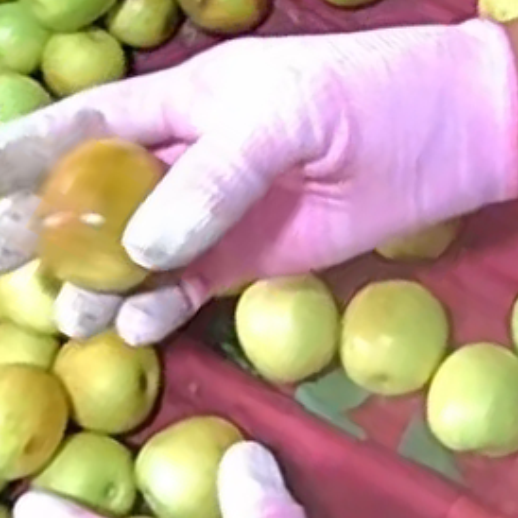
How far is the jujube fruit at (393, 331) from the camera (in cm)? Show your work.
Edges: (393, 280), (393, 396)
Real size: about 4.4 cm
Apparent size = 396 - 280 = 116 px
Focal length: about 1160 px
Depth = focal length * real size / apparent size = 1160 * 4.4 / 116 = 44.0 cm
